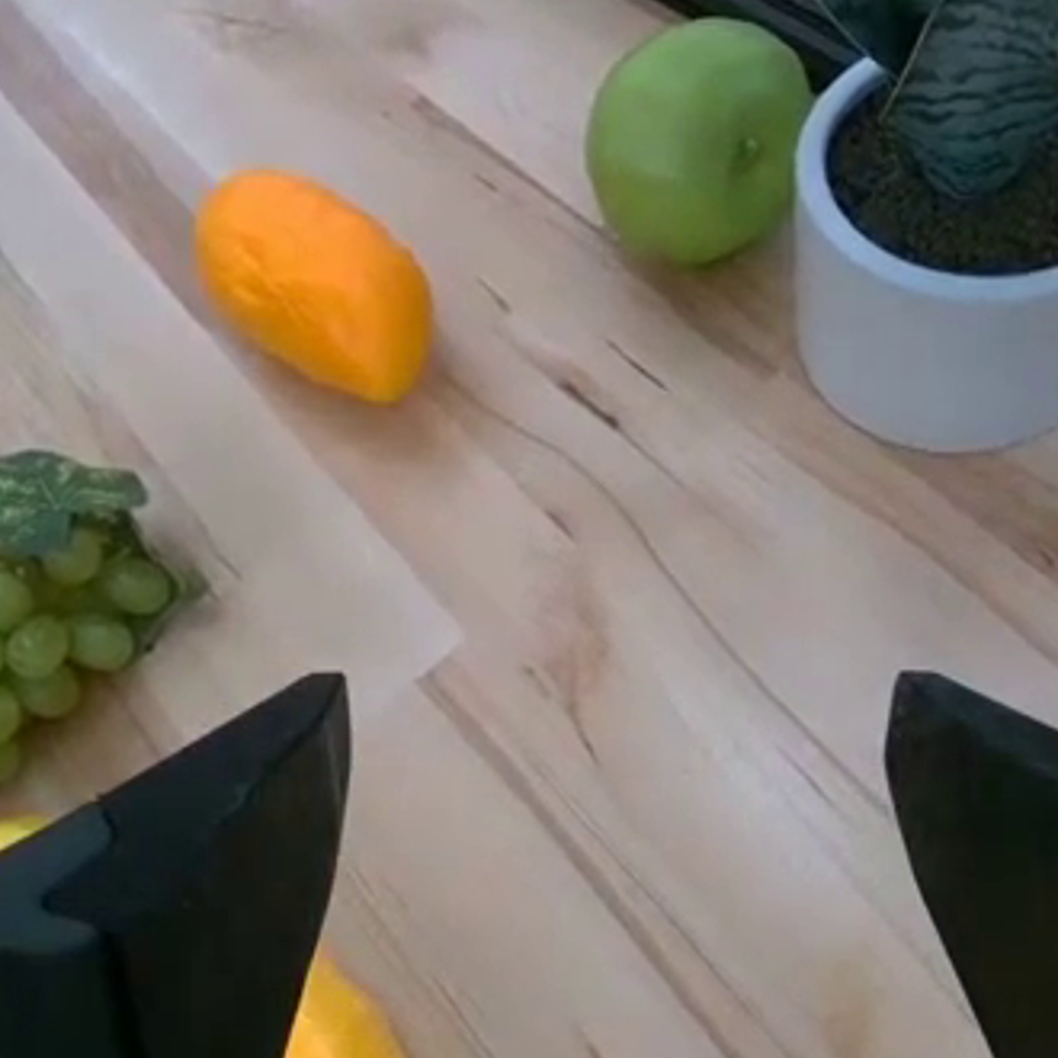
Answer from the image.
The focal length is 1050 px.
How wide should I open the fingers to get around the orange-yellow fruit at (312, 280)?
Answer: 5.5 cm
